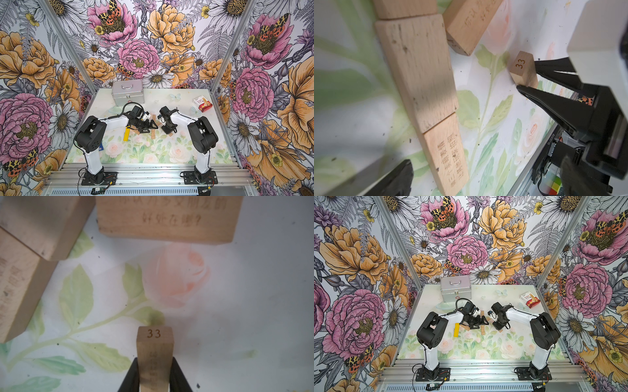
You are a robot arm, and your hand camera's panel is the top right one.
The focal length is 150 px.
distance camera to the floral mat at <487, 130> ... 17 cm
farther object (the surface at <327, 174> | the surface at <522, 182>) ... the surface at <522, 182>
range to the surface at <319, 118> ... 7 cm
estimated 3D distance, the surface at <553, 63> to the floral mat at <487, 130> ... 10 cm
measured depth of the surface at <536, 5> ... 17 cm
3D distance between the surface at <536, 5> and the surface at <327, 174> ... 22 cm
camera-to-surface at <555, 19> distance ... 21 cm
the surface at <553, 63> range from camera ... 16 cm
